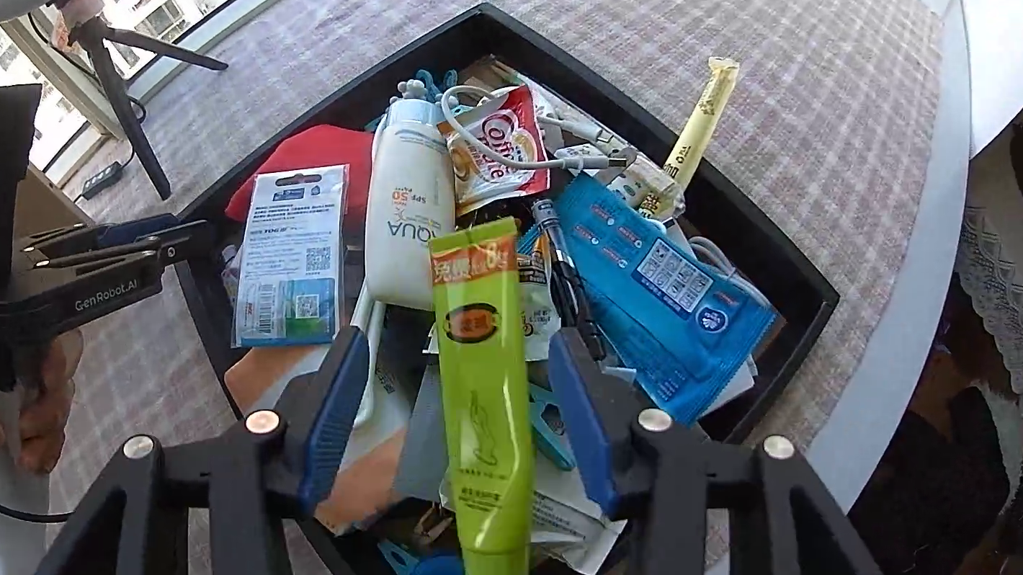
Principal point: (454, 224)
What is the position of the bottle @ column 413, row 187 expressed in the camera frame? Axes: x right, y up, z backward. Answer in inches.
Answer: (-0.8, 0.6, -8.5)
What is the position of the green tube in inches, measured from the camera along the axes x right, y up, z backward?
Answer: (0.3, -0.7, -7.1)
